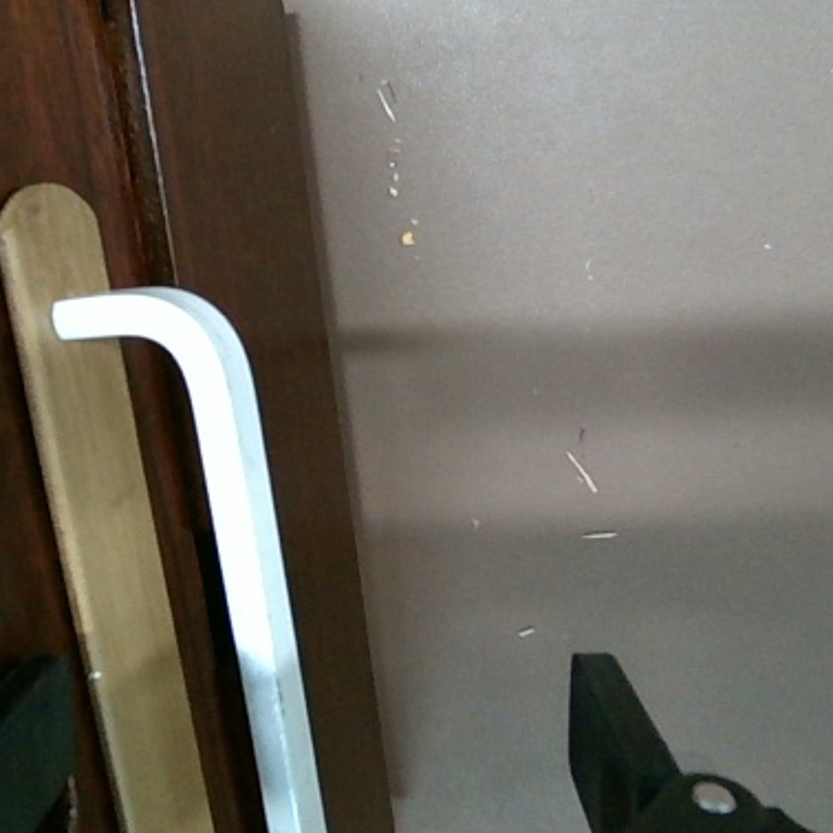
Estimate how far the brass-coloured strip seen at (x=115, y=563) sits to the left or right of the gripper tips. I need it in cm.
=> From here, 3.9cm to the left.
